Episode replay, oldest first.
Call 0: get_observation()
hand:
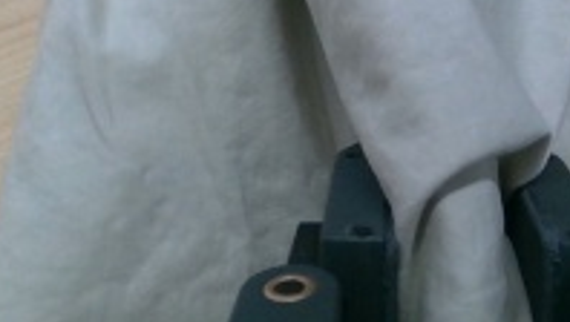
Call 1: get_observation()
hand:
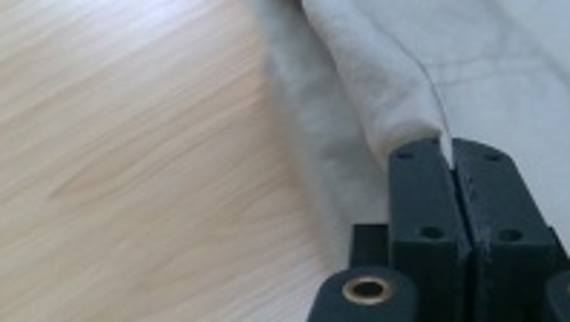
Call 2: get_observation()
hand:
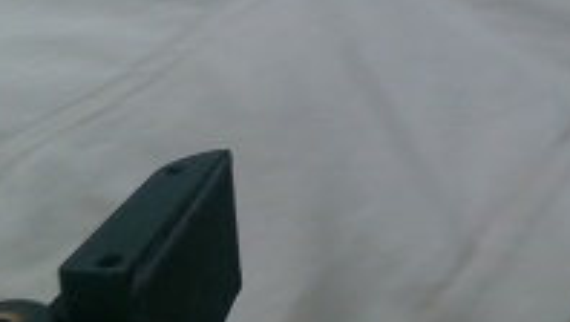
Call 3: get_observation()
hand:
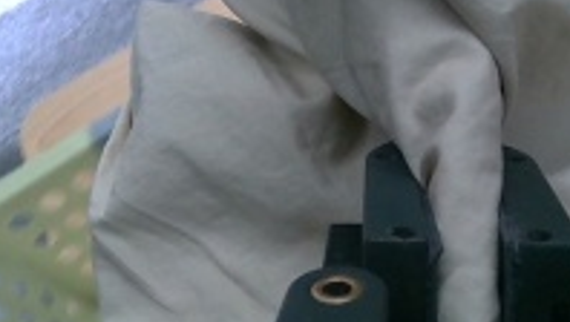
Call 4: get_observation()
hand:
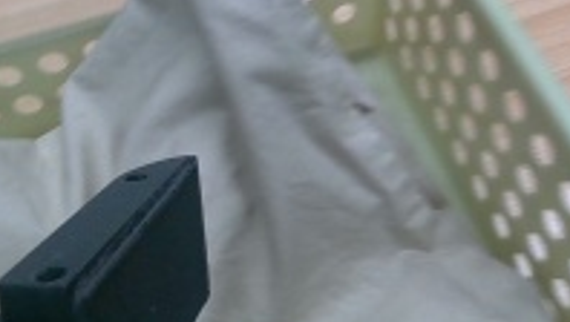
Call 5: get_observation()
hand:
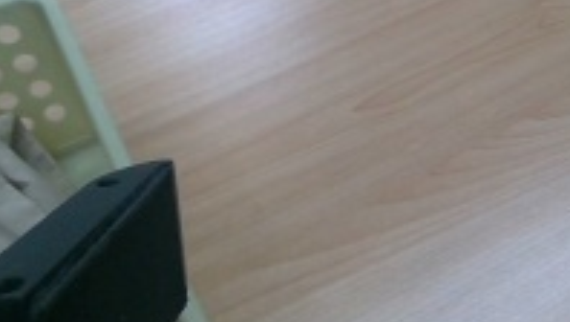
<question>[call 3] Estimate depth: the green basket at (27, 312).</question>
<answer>265 mm.</answer>
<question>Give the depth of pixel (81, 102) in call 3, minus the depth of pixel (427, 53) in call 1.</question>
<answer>178 mm.</answer>
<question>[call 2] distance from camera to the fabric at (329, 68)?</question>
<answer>199 mm.</answer>
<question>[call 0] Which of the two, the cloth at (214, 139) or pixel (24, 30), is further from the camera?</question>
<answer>Pixel (24, 30).</answer>
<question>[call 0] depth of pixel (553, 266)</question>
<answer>70 mm.</answer>
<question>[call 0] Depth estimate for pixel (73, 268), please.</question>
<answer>107 mm.</answer>
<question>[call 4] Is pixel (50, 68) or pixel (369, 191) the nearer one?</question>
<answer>Pixel (369, 191).</answer>
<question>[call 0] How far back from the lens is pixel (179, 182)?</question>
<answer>120 mm.</answer>
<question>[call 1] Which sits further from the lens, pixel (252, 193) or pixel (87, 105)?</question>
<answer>Pixel (87, 105).</answer>
